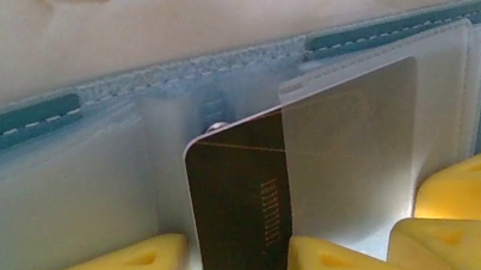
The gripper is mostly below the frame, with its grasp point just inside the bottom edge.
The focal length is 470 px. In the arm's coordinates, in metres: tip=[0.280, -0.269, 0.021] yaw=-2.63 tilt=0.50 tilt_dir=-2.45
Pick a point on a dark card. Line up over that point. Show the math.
Dark card: at (230, 214)
Where the gripper would land: (239, 258)
Gap right in the picture ≈ -0.002 m
Gap up in the picture ≈ 0.011 m
Picture right, in the arm's axes = (cos(yaw), sin(yaw)) = (cos(-2.63), sin(-2.63)) = (-0.872, -0.490)
Picture up, in the arm's axes = (-sin(yaw), cos(yaw)) = (0.490, -0.872)
Move = gap right × picture right + gap up × picture up = -0.002 × (-0.872, -0.490) + 0.011 × (0.490, -0.872) = (0.007, -0.009) m
New position = tip + move = (0.280, -0.269) + (0.007, -0.009) = (0.287, -0.278) m
Distance to move = √(0.007² + (-0.009)²) = 0.011 m
Lined up before moving (within 0.02 m)? 0.011 < 0.02, so yes
